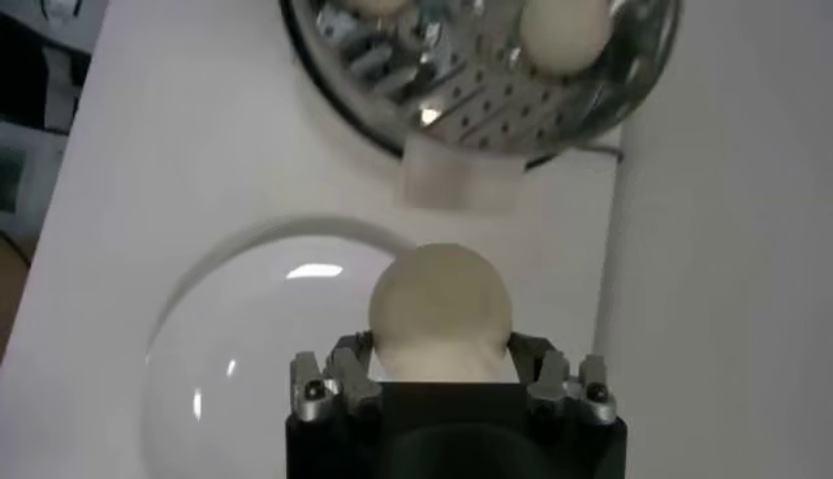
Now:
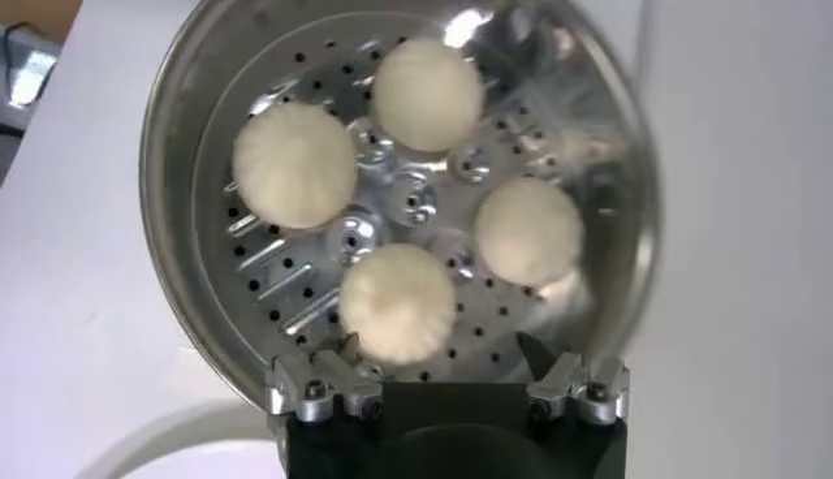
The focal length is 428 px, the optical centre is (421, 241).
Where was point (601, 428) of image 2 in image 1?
on the gripper
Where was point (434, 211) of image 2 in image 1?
out of view
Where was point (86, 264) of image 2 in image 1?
[179, 64]
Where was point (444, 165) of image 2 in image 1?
out of view
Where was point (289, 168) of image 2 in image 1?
out of view
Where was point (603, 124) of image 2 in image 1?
out of view
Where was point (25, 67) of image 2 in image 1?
out of view
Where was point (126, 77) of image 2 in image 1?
out of view
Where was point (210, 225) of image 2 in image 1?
out of view
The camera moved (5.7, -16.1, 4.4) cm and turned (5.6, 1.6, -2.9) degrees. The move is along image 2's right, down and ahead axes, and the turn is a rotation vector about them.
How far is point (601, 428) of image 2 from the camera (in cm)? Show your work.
Match in image 1: it moves with the camera, so can't triangulate
Depth by eye ~ 14.3 cm
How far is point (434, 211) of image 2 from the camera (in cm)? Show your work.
Match in image 1: out of view, so can't triangulate
Depth by eye ~ 30.9 cm
